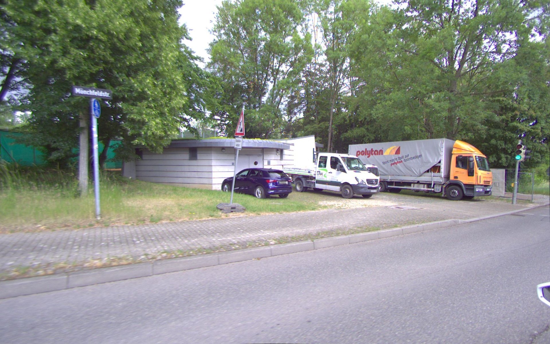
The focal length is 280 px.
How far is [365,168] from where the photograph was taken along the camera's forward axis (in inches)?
604

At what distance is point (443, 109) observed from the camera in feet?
56.2

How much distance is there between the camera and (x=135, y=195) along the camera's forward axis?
30.2 feet

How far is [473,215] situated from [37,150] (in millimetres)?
21180

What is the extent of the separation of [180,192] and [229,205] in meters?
3.21

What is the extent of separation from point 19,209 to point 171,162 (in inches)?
497

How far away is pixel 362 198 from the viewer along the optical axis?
13735 millimetres

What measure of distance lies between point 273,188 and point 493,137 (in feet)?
82.5

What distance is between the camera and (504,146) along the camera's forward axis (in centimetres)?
2621

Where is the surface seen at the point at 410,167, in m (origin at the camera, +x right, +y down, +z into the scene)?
(8.67, -0.43, 18.33)

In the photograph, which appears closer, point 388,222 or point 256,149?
point 388,222

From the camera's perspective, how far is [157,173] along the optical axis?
62.6 feet

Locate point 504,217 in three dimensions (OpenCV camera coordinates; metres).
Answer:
(8.23, 1.51, 10.23)

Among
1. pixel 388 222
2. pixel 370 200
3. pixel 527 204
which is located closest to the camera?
pixel 388 222

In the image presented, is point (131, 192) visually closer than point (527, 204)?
Yes

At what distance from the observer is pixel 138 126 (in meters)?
8.08

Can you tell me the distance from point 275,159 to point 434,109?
34.2 feet

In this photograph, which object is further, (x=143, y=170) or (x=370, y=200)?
(x=143, y=170)

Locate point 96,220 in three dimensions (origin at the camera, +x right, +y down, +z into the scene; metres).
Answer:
(-4.04, 1.01, 6.33)

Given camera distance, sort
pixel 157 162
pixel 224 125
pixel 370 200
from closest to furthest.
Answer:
1. pixel 370 200
2. pixel 157 162
3. pixel 224 125

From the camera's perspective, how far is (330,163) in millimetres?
15621

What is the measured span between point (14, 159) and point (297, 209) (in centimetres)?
1527

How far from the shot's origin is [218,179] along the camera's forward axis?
58.6 ft
